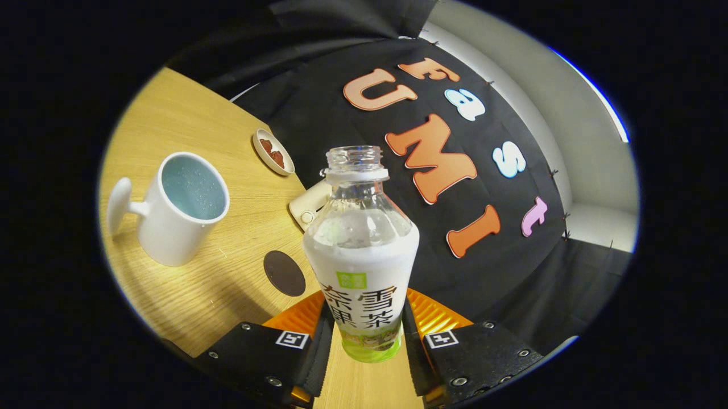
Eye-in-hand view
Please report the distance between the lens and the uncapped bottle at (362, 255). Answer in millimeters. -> 73 mm
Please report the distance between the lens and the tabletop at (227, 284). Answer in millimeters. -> 166 mm
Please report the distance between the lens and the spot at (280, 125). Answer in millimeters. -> 689 mm
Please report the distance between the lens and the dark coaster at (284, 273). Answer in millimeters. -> 272 mm
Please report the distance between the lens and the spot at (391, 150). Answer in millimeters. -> 680 mm
